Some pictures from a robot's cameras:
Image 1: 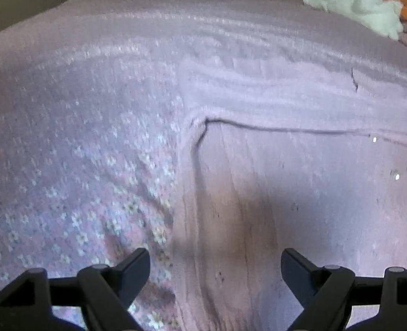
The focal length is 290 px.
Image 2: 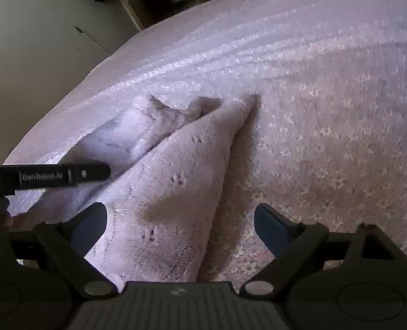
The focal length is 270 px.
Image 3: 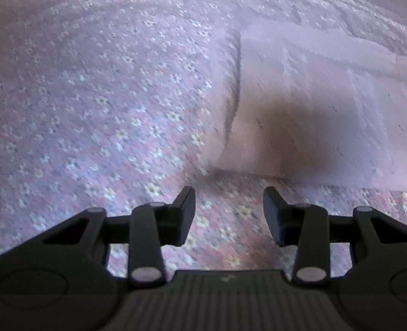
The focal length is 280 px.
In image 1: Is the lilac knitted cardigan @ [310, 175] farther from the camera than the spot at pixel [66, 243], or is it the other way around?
lilac knitted cardigan @ [310, 175]

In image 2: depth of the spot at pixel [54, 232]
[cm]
8.0

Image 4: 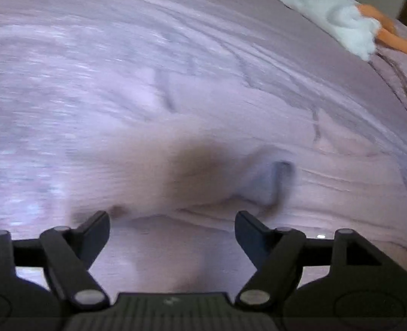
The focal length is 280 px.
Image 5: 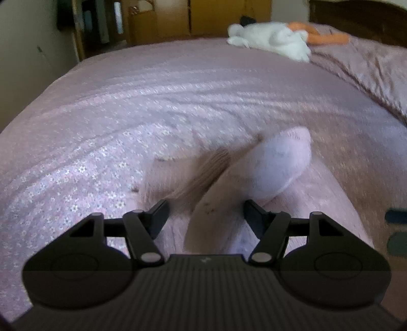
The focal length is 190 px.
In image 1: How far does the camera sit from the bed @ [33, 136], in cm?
28.8

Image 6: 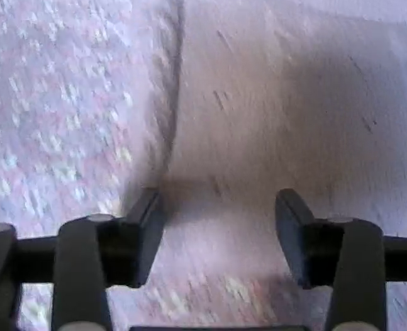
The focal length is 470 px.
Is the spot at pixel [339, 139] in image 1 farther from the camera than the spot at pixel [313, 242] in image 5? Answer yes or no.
yes

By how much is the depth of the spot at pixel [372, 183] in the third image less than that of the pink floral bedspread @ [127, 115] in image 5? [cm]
15.1

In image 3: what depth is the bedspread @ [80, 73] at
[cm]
26.1

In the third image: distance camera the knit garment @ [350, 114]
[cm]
23.9

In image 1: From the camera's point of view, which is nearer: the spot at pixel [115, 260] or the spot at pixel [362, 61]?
spot at pixel [115, 260]

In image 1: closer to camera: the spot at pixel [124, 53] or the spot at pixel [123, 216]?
spot at pixel [123, 216]

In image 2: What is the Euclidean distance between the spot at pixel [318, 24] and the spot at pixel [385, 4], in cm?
17.0

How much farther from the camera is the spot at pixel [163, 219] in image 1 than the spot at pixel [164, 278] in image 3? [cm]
15.6

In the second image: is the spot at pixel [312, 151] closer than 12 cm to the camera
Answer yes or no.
no

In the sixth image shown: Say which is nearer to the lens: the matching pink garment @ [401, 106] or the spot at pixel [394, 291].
spot at pixel [394, 291]

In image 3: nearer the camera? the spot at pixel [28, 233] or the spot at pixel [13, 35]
spot at pixel [28, 233]

